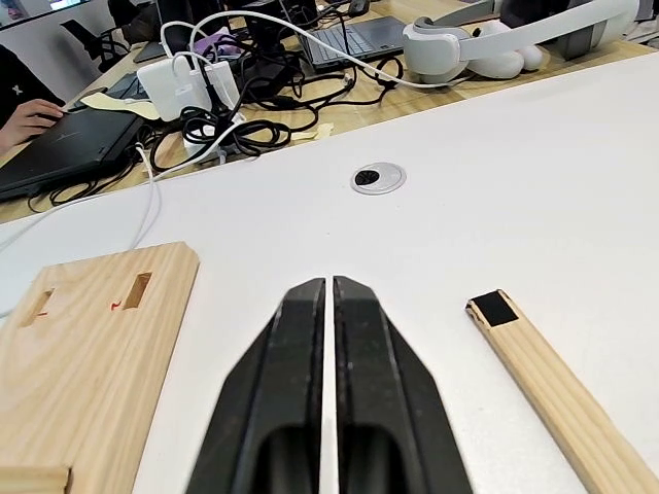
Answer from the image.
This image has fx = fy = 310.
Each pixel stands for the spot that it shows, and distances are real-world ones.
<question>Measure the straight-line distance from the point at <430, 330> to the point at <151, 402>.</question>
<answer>Estimated: 180 millimeters.</answer>
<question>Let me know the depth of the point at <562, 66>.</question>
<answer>Roughly 424 millimeters from the viewpoint.</answer>
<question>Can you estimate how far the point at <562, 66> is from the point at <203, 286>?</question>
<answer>Approximately 538 millimeters.</answer>
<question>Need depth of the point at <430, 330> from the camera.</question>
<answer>That's 199 millimeters.</answer>
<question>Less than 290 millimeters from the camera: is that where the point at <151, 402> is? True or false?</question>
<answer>True.</answer>
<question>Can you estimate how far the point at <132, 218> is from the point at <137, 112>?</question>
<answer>It's about 349 millimeters.</answer>
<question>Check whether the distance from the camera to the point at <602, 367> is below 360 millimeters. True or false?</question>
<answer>True.</answer>
